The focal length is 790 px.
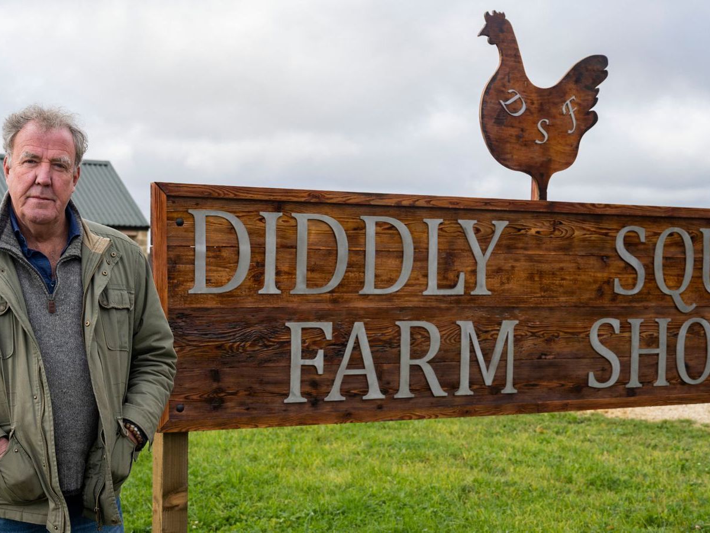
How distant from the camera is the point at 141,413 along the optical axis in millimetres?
2488

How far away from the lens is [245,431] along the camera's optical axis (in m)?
7.81

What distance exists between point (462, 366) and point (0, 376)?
2585 millimetres

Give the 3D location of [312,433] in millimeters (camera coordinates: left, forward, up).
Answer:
(412, 7680, -1627)

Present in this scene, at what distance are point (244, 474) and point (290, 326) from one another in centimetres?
262

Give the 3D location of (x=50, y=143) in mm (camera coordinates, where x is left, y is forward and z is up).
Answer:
(926, 2391, 373)

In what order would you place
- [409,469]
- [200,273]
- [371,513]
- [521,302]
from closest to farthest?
[200,273] → [521,302] → [371,513] → [409,469]

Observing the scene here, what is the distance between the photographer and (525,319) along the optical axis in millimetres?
4404

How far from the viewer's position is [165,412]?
368 centimetres

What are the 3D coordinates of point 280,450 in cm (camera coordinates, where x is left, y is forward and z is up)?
(66, 692, -161)

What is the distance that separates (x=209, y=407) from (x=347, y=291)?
2.92 ft

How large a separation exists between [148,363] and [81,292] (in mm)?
384

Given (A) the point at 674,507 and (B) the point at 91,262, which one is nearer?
(B) the point at 91,262

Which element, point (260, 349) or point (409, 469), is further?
point (409, 469)

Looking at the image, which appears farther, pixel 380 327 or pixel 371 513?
pixel 371 513

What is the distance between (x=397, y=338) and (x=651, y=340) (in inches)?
65.5

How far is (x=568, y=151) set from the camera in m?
4.71

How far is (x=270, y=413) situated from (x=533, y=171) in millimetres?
2072

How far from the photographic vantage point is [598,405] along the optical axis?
182 inches

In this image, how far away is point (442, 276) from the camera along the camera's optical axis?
4196 mm

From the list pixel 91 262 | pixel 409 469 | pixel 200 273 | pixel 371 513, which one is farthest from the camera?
pixel 409 469

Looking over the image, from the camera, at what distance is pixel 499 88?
4.50 meters

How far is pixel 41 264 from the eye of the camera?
2407mm
